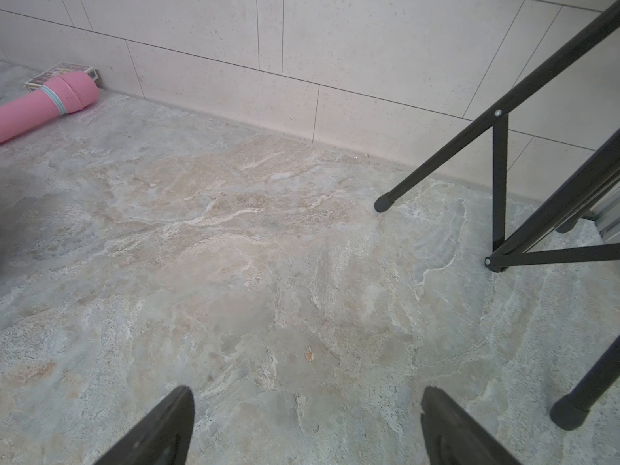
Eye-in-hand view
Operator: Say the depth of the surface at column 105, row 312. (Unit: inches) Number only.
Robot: 9.8
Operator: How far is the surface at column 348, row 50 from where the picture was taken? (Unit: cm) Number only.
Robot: 38.2
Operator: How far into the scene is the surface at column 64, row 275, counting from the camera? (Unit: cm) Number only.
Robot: 26.7
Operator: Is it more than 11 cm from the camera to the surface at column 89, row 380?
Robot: yes
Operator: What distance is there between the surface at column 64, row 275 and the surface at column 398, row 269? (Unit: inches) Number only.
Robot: 14.0
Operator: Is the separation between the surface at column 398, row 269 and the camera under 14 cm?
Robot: no
